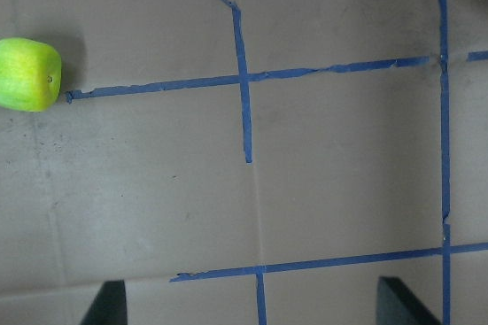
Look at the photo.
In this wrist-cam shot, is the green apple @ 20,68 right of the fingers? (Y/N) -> N.
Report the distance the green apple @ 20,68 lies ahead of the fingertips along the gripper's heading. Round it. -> The approach-axis offset between the TCP and the green apple @ 20,68 is 10 inches.
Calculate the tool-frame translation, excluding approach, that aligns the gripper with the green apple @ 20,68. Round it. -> To center the green apple @ 20,68 on the tool axis, the gripper moves 8 inches to the left and 4 inches up.
